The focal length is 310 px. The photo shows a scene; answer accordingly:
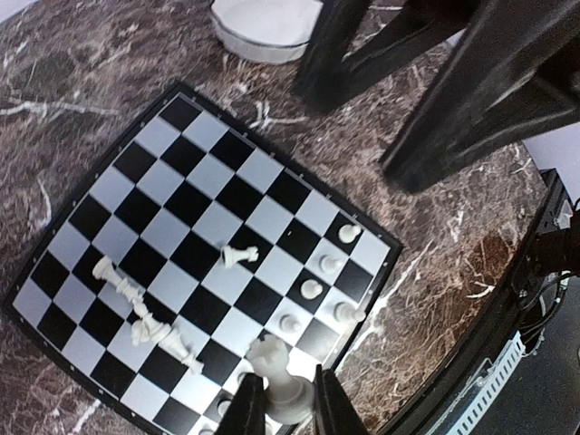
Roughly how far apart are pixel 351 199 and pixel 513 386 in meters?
0.37

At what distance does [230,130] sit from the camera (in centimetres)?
28.0

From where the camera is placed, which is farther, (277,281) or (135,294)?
(277,281)

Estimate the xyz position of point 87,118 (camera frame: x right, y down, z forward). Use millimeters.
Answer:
(-199, -103, 264)

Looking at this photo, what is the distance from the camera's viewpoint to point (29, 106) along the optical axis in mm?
249

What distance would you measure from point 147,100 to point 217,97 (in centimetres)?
7.4

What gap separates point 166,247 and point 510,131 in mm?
241

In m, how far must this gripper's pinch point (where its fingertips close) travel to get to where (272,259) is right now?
0.17

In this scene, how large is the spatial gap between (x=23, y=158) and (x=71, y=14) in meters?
0.21

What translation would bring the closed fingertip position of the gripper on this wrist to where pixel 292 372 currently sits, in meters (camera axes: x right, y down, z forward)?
(0.006, 0.077, 0.152)

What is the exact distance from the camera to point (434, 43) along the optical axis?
98mm

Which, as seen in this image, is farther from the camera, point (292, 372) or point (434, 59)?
point (434, 59)

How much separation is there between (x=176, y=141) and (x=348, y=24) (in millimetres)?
221

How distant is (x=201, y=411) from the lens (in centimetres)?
22.0

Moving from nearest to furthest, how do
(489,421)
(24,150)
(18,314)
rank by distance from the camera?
(18,314)
(24,150)
(489,421)

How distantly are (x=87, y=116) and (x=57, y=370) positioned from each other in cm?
24.9

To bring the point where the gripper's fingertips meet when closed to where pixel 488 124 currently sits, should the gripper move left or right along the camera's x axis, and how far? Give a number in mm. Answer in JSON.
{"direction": "right", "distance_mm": 52}

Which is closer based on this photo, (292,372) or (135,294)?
(135,294)

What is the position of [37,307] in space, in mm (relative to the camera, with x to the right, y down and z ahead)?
(-211, 77, 203)

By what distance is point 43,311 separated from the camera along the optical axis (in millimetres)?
204

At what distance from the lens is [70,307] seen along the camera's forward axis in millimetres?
212

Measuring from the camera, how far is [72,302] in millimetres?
213

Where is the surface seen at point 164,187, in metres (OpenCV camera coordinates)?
(-0.101, -0.027, 0.254)

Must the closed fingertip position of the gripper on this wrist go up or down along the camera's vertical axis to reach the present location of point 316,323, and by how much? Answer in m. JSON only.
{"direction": "down", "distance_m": 0.037}

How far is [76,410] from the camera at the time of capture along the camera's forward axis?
8.01 inches

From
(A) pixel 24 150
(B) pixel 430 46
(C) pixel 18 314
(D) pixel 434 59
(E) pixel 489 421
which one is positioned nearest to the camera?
(B) pixel 430 46

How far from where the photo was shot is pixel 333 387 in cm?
7.8
